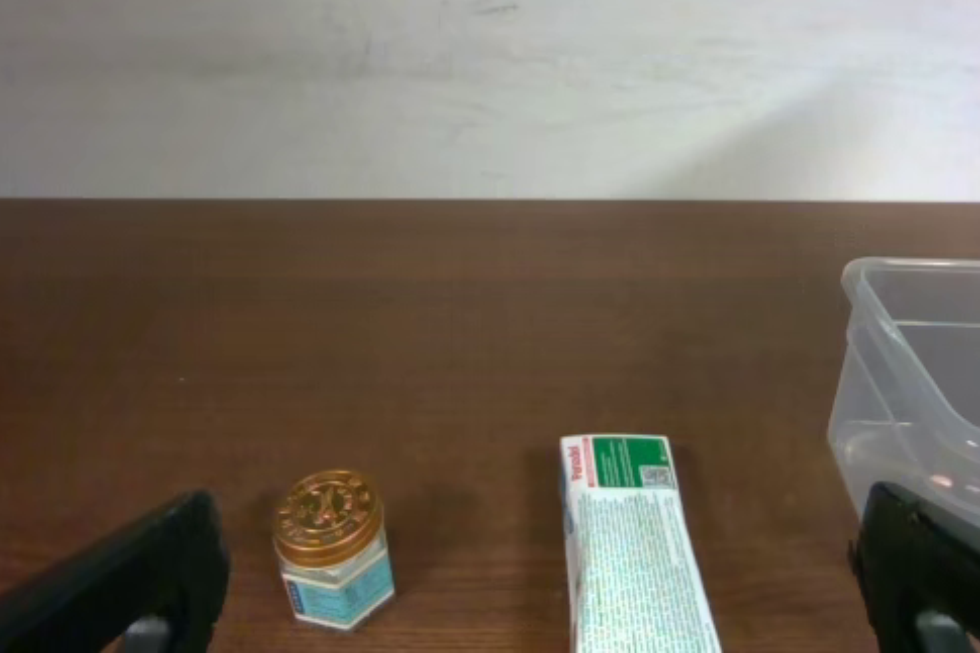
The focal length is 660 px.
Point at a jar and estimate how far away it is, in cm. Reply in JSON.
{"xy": [328, 528], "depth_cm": 24.0}
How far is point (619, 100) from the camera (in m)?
0.586
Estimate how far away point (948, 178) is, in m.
0.620
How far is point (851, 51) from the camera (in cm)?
56.3
